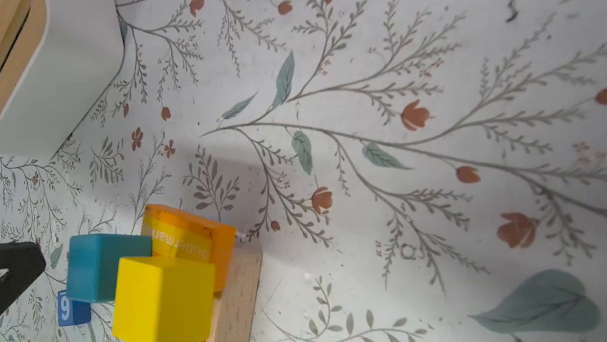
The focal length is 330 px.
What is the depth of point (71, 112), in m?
0.316
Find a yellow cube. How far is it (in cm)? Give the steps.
Location: (165, 287)
Edge pixels: (114, 300), (211, 311)
Size in the image = √((211 − 114)² + (311 − 300)²) = 98 px
Actual size ≈ 3.9 cm
Distance from the camera = focal length × actual size ÷ size in the image = 330 × 3.9 ÷ 98 = 13.1 cm
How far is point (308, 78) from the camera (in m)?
0.175
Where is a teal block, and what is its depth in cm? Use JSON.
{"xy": [95, 254], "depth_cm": 15.2}
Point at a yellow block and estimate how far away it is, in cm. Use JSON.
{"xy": [195, 237], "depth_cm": 15.7}
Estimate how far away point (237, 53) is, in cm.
20.8
